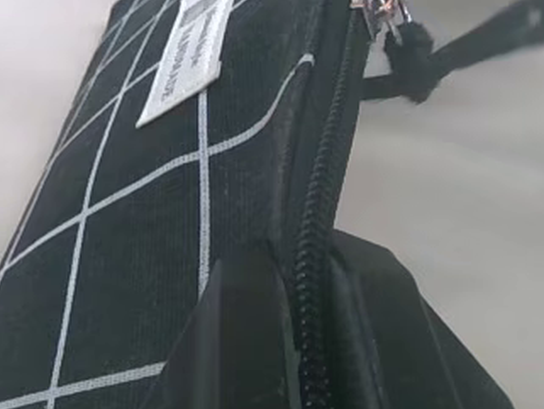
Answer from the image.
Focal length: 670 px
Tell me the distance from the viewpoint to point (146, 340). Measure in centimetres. about 12.1 cm
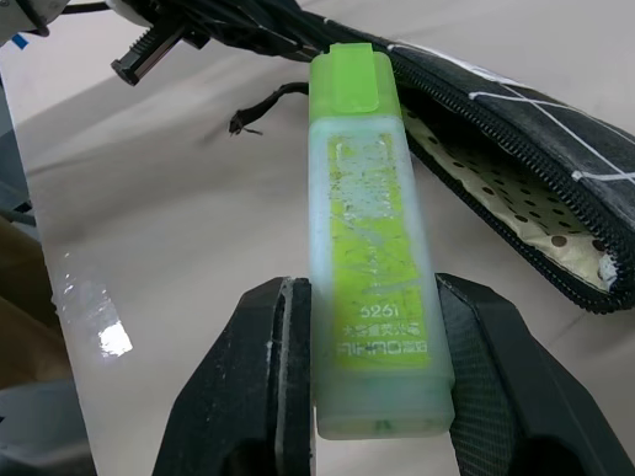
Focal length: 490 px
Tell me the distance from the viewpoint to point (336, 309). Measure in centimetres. about 8.7 cm
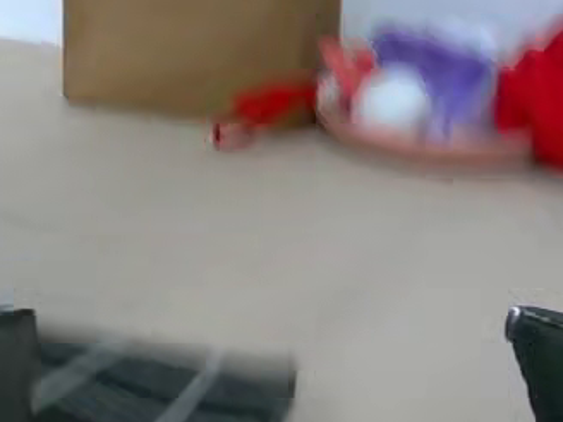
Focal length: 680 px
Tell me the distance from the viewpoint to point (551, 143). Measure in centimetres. about 50.3 cm
